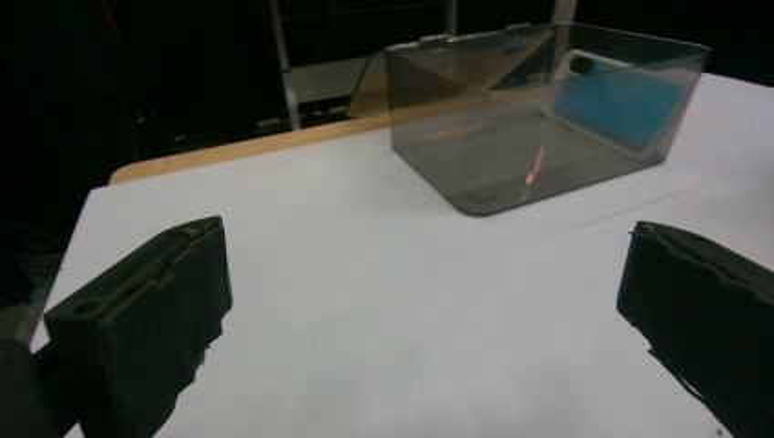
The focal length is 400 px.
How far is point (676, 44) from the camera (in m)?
0.339
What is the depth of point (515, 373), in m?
0.199
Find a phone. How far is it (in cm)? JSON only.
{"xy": [614, 101], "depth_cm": 29.6}
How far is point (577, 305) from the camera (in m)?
0.232
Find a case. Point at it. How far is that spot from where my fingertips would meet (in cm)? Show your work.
Where the fingertips would meet: at (420, 245), depth ≈ 11.4 cm
Case: at (539, 108), depth ≈ 27.1 cm
Ahead = object depth - fingertip depth = 27.1 - 11.4 = 15.7 cm
Right of the fingertips ≈ 9.5 cm
Down from the fingertips ≈ -8.4 cm
Straight-line distance = √(ahead² + right² + down²) = √(15.7² + 9.5² + (-8.4)²) = 20.2 cm
